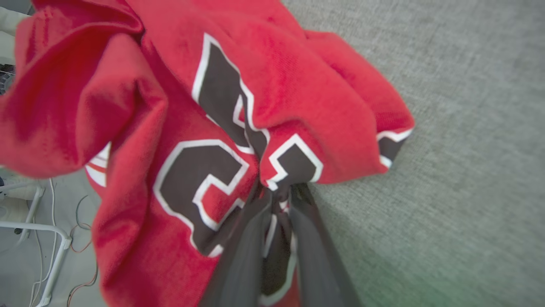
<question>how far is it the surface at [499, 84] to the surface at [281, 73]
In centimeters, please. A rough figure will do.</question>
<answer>7 cm</answer>
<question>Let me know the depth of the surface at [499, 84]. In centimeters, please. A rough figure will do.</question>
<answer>7 cm</answer>
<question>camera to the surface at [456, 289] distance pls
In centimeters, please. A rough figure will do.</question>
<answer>7 cm</answer>
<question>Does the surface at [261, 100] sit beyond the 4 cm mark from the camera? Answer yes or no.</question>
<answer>yes</answer>
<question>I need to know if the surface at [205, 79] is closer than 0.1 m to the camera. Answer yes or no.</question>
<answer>yes</answer>
